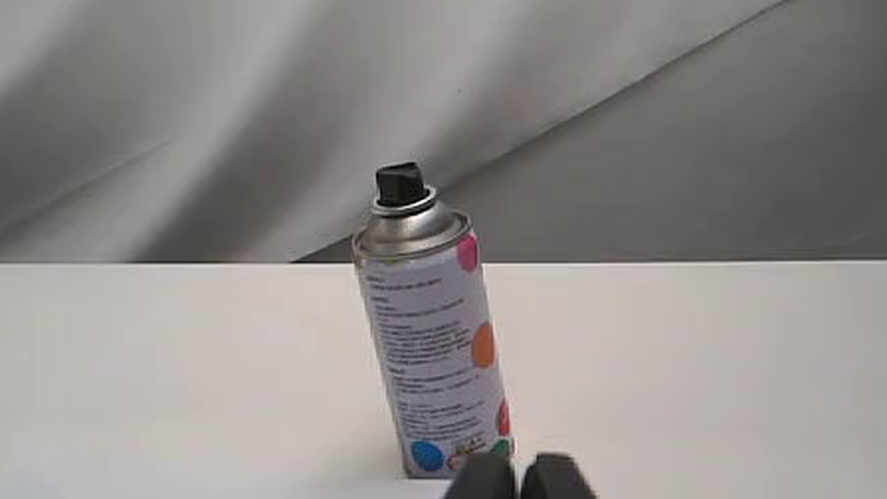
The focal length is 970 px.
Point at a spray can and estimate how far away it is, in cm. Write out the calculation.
Position in the image: (430, 353)
Edge pixels: (370, 331), (487, 309)
Apparent size = sqrt((487 - 370)^2 + (331 - 309)^2) = 119 px
Real size ≈ 5.8 cm
Depth = focal length * real size / apparent size = 970 * 5.8 / 119 = 47.3 cm
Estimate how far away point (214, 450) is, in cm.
57.0
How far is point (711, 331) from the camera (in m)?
0.608
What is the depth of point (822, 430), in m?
0.498
